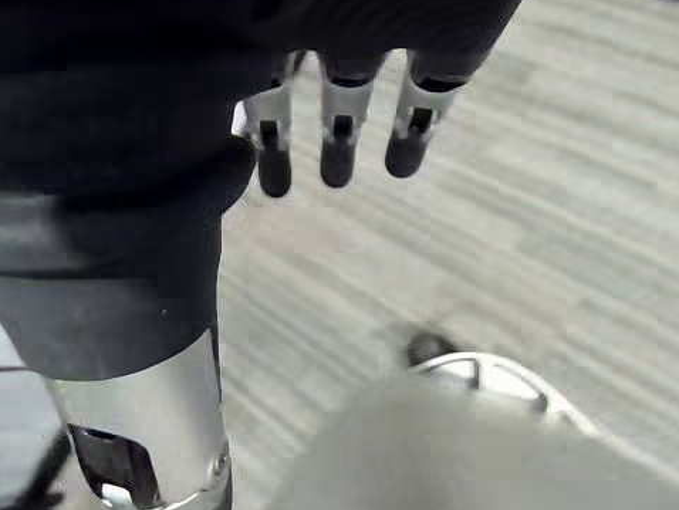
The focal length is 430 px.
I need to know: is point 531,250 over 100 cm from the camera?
no
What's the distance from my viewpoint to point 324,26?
6.7 cm
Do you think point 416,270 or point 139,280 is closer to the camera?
point 139,280
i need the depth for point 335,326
67.3 cm
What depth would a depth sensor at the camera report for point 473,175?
62.2 cm
